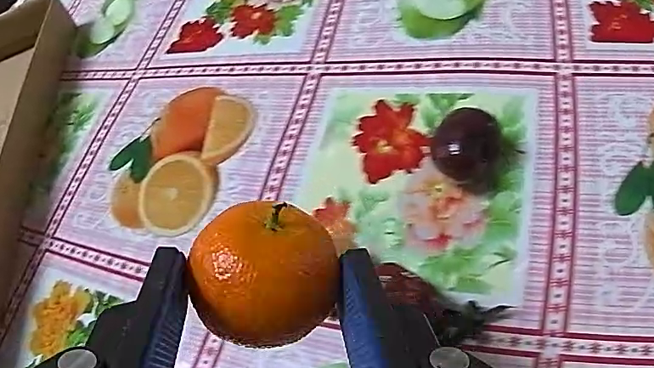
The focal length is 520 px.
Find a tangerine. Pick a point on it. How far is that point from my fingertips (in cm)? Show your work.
Where the fingertips would meet: at (262, 271), depth ≈ 12.9 cm
Tangerine: at (264, 274), depth ≈ 10.8 cm
Ahead = object depth - fingertip depth = 10.8 - 12.9 = -2.1 cm
Right of the fingertips ≈ 0.0 cm
Down from the fingertips ≈ -0.5 cm
Distance = sqrt(ahead^2 + right^2 + down^2) = sqrt((-2.1)^2 + 0.0^2 + (-0.5)^2) = 2.2 cm
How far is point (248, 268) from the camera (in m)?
0.108
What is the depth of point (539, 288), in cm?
15.5
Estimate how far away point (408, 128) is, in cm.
22.0
